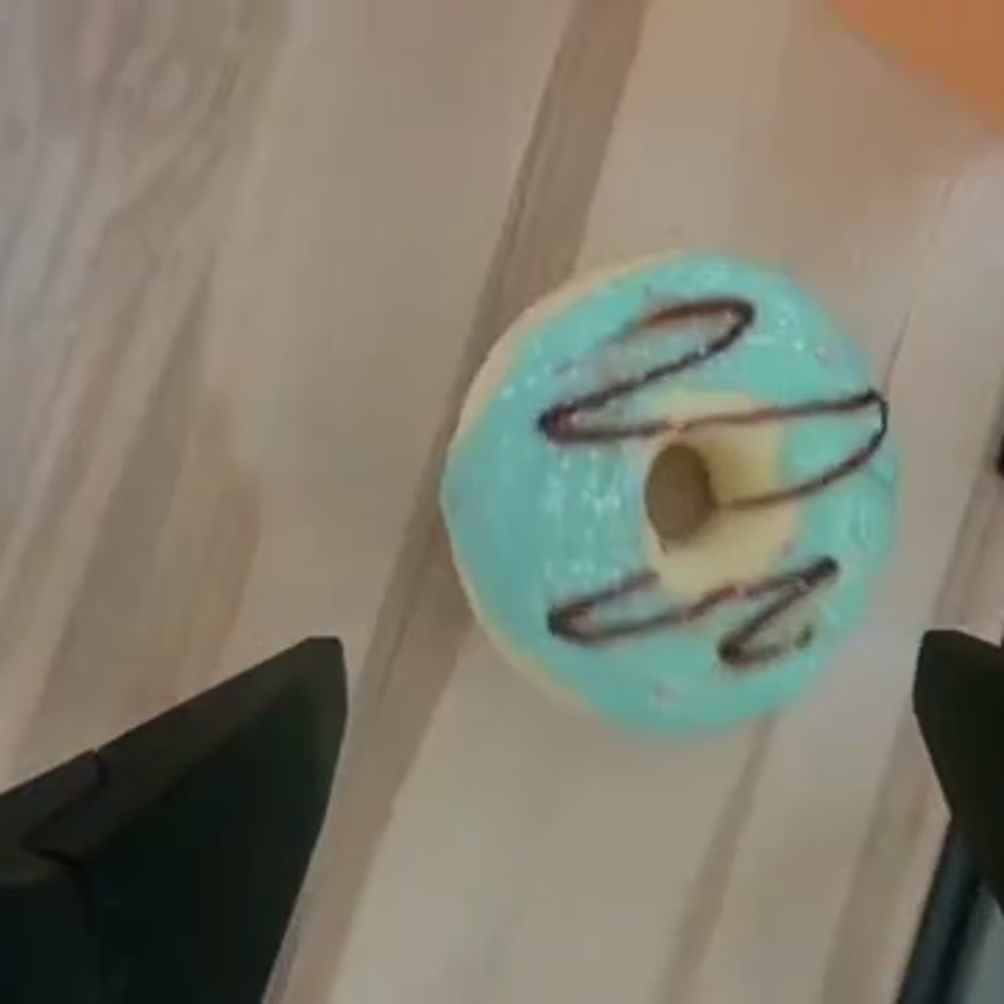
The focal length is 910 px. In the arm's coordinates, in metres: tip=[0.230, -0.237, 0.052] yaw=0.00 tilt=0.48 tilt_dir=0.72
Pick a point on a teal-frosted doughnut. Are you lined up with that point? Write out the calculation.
Teal-frosted doughnut: pixel (673, 497)
Spot straight below the gripper: (511, 609)
Offset right in the image ~ 0.038 m
Offset up in the image ~ 0.019 m
Image right, in the arm's axes = (cos(yaw), sin(yaw)) = (cos(0.00), sin(0.00)) = (1.000, 0.000)
Image up, in the arm's axes = (-sin(yaw), cos(yaw)) = (0.000, 1.000)
Move = offset right * image right + offset up * image up = 0.038 * (1.000, 0.000) + 0.019 * (0.000, 1.000) = (0.038, 0.019) m
Goal = tip + move = (0.230, -0.237) + (0.038, 0.019) = (0.268, -0.218) m
Length of the move = sqrt(0.038**2 + 0.019**2) = 0.042 m
Lined up (within 0.02 m)? 0.042 >= 0.02, so no
